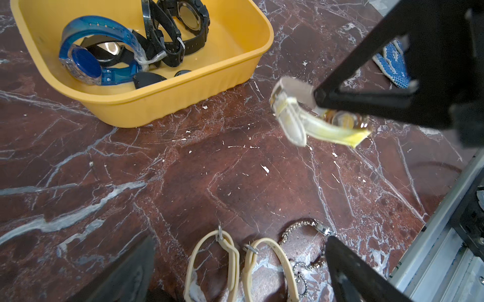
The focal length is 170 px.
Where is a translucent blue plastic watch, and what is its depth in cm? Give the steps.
Pixel: (76, 58)
Edges: (100, 85), (110, 19)
Apparent span = √((110 − 100)² + (85 − 19)²) = 67 px
Physical span ≈ 7.3 cm
Distance = focal length × physical span ÷ apparent span = 170 × 7.3 ÷ 67 = 18.5 cm
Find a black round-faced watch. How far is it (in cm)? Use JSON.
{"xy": [190, 11], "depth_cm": 23.8}
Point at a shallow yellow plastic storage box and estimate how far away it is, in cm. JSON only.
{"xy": [222, 65], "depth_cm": 17.9}
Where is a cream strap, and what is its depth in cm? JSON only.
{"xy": [251, 256], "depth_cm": 16.4}
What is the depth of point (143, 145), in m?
0.19
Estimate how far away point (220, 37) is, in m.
0.28
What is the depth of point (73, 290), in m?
0.14
